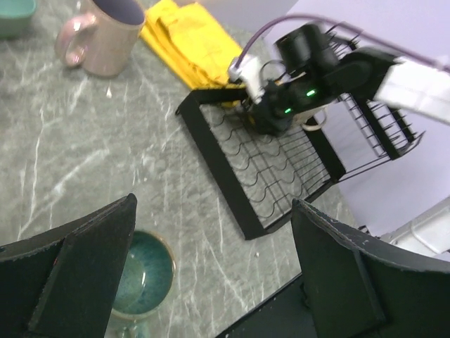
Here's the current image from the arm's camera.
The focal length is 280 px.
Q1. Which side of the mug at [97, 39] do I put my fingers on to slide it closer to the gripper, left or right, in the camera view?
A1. left

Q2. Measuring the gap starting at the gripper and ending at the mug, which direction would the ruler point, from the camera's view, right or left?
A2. left

